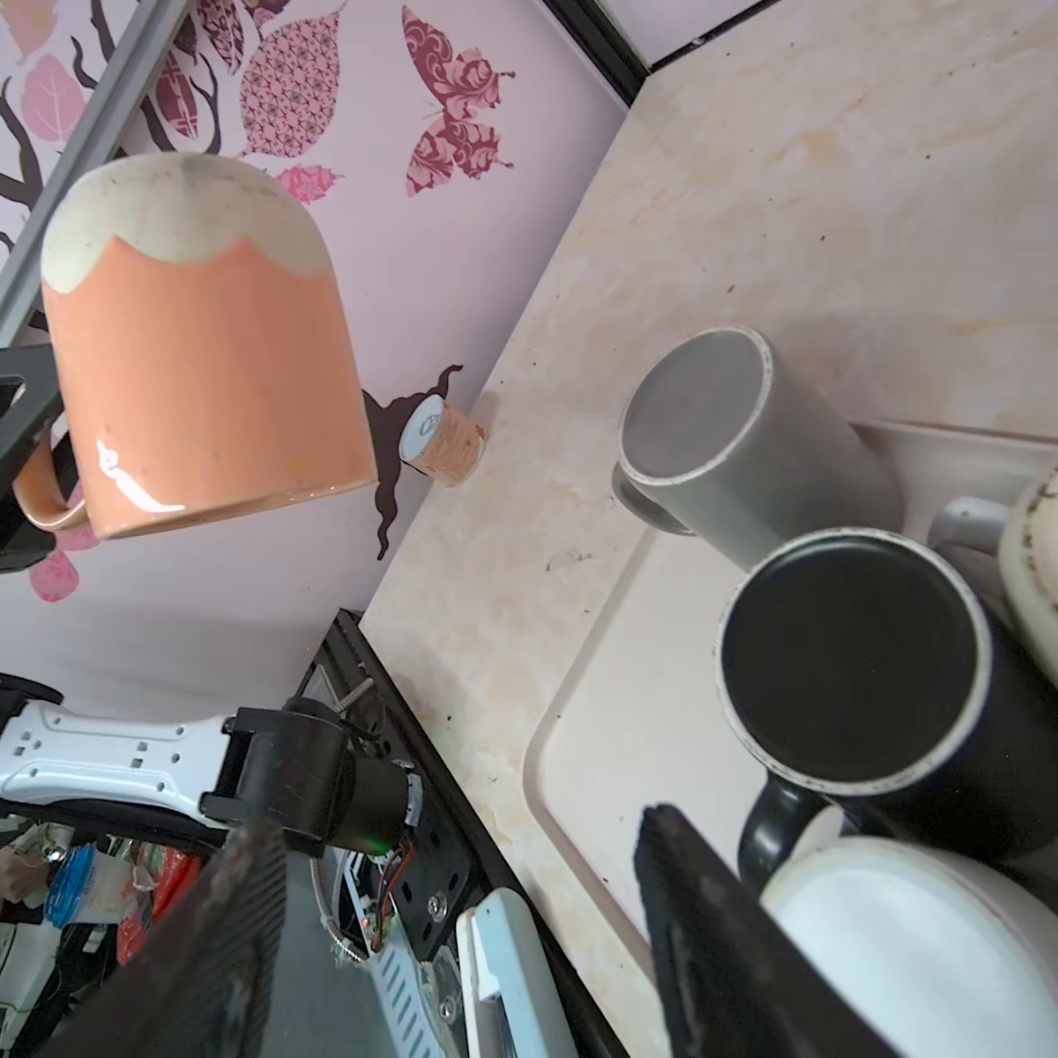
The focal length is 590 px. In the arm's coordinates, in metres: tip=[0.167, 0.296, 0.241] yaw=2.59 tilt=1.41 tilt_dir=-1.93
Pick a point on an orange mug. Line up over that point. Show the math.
Orange mug: at (204, 354)
Spot straight below the gripper: (992, 1031)
Gap right in the image: about -0.022 m
Gap up in the image: about 0.103 m
Image right, in the arm's axes = (cos(yaw), sin(yaw)) = (cos(2.59), sin(2.59)) = (-0.852, 0.524)
Image up, in the arm's axes = (-sin(yaw), cos(yaw)) = (-0.524, -0.852)
Move = gap right * image right + gap up * image up = -0.022 * (-0.852, 0.524) + 0.103 * (-0.524, -0.852) = (-0.035, -0.099) m
Goal = tip + move = (0.167, 0.296) + (-0.035, -0.099) = (0.132, 0.197) m
Length of the move = sqrt((-0.035)^2 + (-0.099)^2) = 0.105 m
Lined up to begin with (within 0.02 m)? 0.105 >= 0.02, so no
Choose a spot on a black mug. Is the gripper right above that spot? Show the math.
Black mug: at (891, 703)
Spot straight below the gripper: (992, 1031)
Gap right in the image: about 0.042 m (measured parallel to the ground, though from here the point appears left of the landing spot)
Gap up in the image: about 0.053 m
Image right, in the arm's axes = (cos(yaw), sin(yaw)) = (cos(2.59), sin(2.59)) = (-0.852, 0.524)
Image up, in the arm's axes = (-sin(yaw), cos(yaw)) = (-0.524, -0.852)
Move = gap right * image right + gap up * image up = 0.042 * (-0.852, 0.524) + 0.053 * (-0.524, -0.852) = (-0.064, -0.023) m
Goal = tip + move = (0.167, 0.296) + (-0.064, -0.023) = (0.103, 0.273) m
Length of the move = sqrt((-0.064)^2 + (-0.023)^2) = 0.068 m
Lined up (within 0.02 m)? 0.068 >= 0.02, so no
